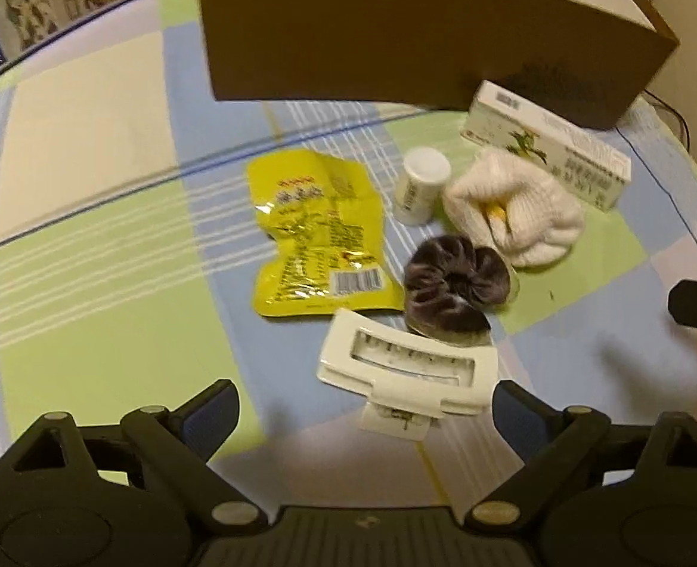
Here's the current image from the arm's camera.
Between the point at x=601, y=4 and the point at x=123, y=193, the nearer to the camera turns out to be the point at x=123, y=193.
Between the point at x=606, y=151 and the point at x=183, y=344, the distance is 30.3 cm.
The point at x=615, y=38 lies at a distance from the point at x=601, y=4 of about 12.9 cm.
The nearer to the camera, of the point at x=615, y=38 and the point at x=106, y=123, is the point at x=615, y=38.
